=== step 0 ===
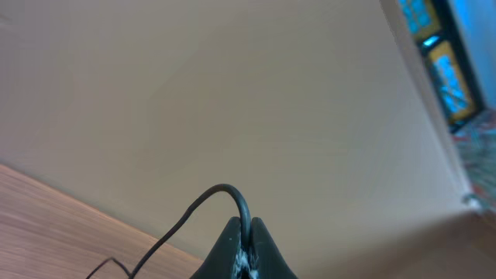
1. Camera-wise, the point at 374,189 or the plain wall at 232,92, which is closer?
the plain wall at 232,92
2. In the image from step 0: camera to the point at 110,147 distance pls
512 millimetres
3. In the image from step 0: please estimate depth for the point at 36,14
381 millimetres
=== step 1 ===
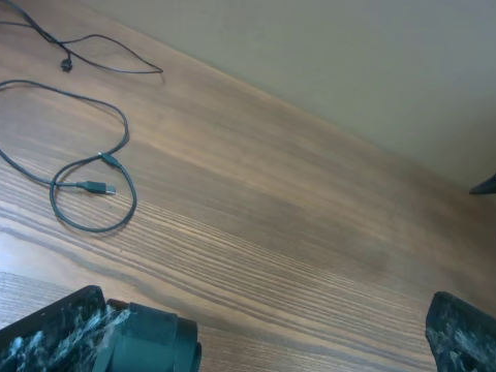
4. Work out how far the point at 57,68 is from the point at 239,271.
483 millimetres
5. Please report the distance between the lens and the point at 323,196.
686 millimetres
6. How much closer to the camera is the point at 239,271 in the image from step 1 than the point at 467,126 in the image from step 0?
2449 millimetres
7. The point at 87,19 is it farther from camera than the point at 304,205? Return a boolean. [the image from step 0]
false
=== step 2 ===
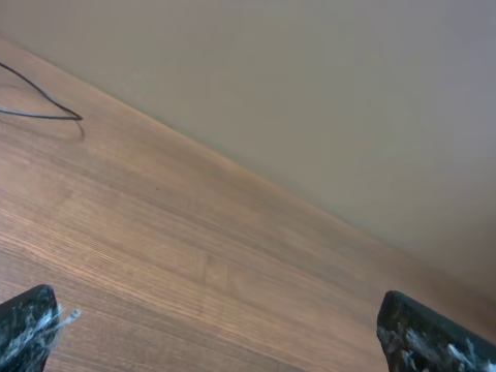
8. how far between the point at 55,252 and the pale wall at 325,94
488 millimetres
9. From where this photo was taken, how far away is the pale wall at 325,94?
592 millimetres
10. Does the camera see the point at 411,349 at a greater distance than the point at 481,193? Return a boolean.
false
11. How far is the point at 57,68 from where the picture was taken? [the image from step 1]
617 millimetres
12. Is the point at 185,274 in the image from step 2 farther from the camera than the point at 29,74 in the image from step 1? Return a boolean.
false
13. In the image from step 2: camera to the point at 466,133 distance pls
643 millimetres
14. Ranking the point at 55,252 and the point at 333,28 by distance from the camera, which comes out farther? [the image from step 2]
the point at 333,28
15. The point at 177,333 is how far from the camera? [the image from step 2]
281 millimetres
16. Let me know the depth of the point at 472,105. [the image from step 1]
858 millimetres
